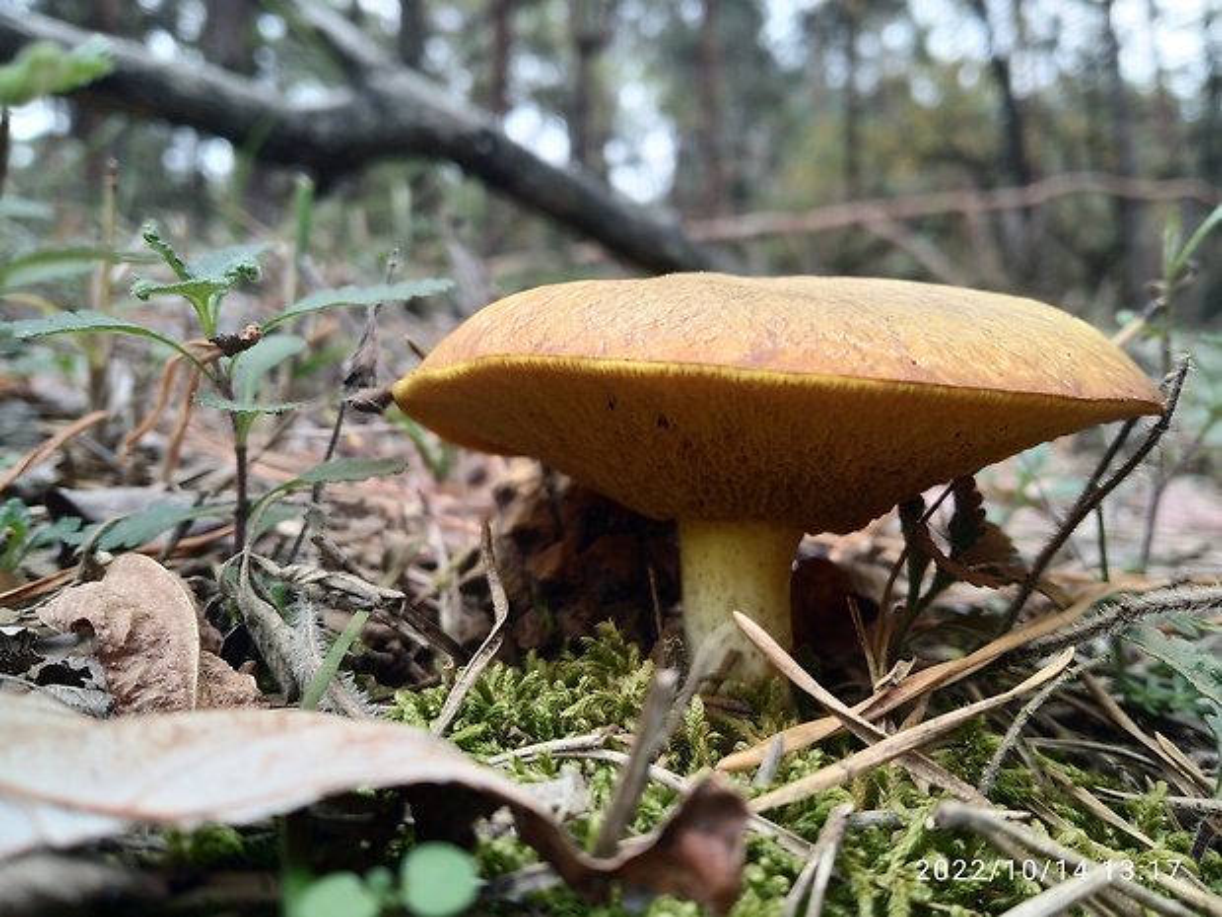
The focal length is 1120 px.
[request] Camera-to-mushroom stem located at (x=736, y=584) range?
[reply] 16.1 centimetres
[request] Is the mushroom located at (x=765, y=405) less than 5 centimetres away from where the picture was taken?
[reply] No
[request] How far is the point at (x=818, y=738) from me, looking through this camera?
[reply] 13.4 centimetres
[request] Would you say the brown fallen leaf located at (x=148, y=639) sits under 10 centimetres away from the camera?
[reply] No
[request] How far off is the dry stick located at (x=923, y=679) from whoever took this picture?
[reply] 14.5 centimetres
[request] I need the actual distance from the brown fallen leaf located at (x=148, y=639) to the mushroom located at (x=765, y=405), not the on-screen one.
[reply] 7.6 centimetres
